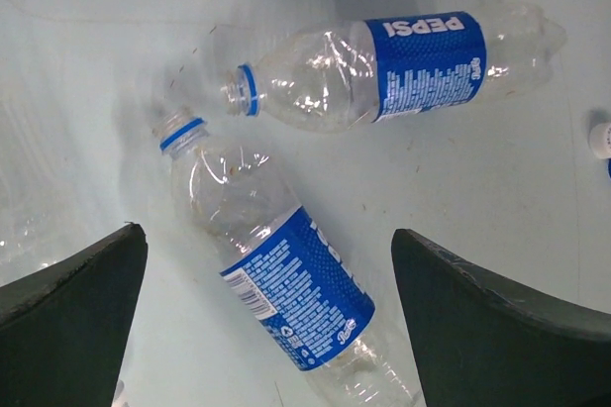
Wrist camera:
Nudging the white cap at (609, 134) so it sits nearer the image's vertical centre line means moving it which way, right or left? left
To line the bottle at (355, 73) up horizontally with the white cap at (609, 134) in the image, which way should it not slide, left or right? left
